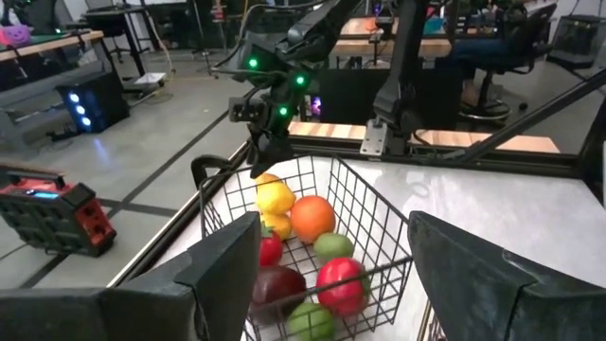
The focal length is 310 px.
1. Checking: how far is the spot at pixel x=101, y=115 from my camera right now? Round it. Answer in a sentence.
Relative to the camera, the spot at pixel x=101, y=115 sits at a depth of 3.1 m.
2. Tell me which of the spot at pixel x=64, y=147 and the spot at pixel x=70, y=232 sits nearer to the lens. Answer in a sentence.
Between the spot at pixel x=64, y=147 and the spot at pixel x=70, y=232, the one that comes first in depth is the spot at pixel x=70, y=232.
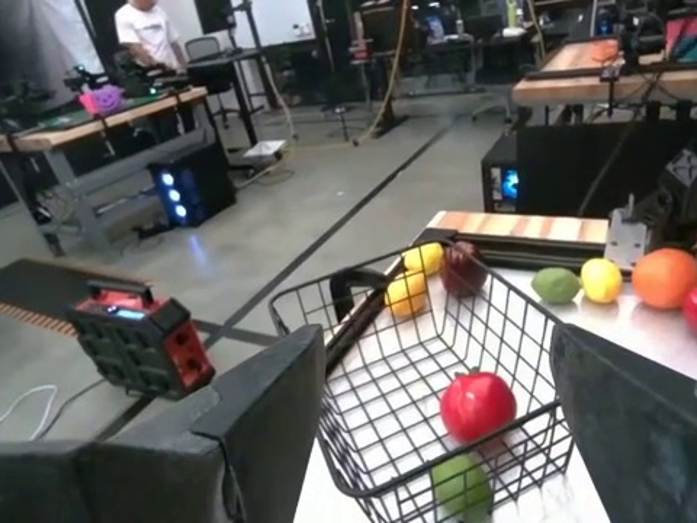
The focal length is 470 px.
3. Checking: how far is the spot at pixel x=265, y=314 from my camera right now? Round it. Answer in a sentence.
Relative to the camera, the spot at pixel x=265, y=314 sits at a depth of 2.4 m.
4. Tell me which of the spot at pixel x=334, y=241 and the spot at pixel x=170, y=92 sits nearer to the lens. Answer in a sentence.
Between the spot at pixel x=334, y=241 and the spot at pixel x=170, y=92, the one that comes first in depth is the spot at pixel x=334, y=241.
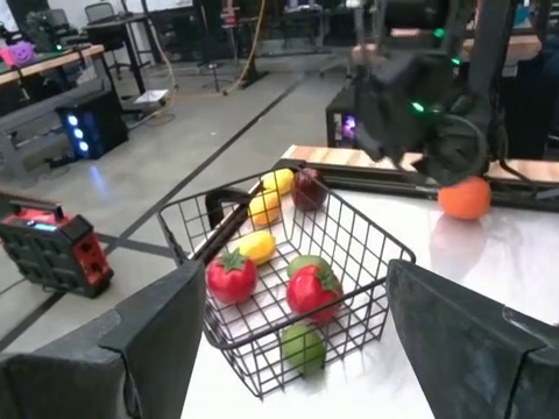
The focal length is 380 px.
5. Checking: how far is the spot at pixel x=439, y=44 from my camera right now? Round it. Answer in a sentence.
Relative to the camera, the spot at pixel x=439, y=44 sits at a depth of 0.4 m.
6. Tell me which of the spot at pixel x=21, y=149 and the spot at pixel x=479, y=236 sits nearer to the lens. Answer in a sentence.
Between the spot at pixel x=21, y=149 and the spot at pixel x=479, y=236, the one that comes first in depth is the spot at pixel x=479, y=236.
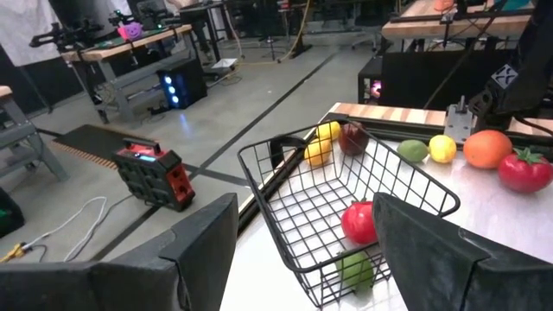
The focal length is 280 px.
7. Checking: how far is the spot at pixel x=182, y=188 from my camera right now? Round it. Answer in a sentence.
Relative to the camera, the spot at pixel x=182, y=188 sits at a depth of 1.8 m.
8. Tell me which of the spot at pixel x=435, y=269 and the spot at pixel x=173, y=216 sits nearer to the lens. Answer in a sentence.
Between the spot at pixel x=435, y=269 and the spot at pixel x=173, y=216, the one that comes first in depth is the spot at pixel x=435, y=269.
